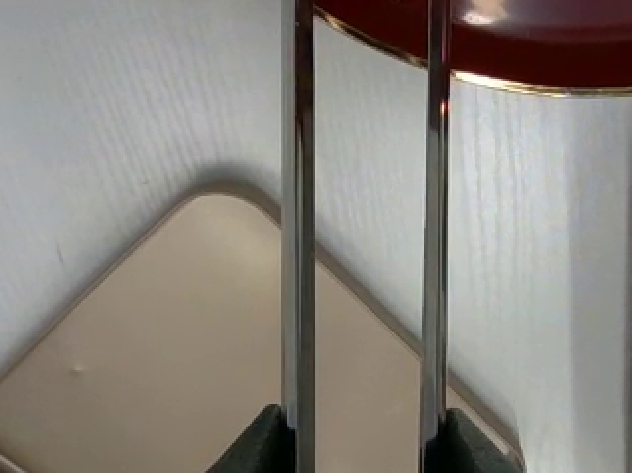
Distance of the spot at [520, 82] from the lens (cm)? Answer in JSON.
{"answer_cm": 23.3}
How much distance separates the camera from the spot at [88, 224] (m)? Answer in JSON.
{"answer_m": 0.297}
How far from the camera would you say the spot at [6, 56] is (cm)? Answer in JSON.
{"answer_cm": 27.3}
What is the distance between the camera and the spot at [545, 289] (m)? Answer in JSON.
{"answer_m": 0.287}
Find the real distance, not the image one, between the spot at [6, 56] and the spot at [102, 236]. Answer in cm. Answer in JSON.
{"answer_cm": 6.8}
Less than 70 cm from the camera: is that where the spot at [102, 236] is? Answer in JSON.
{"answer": true}
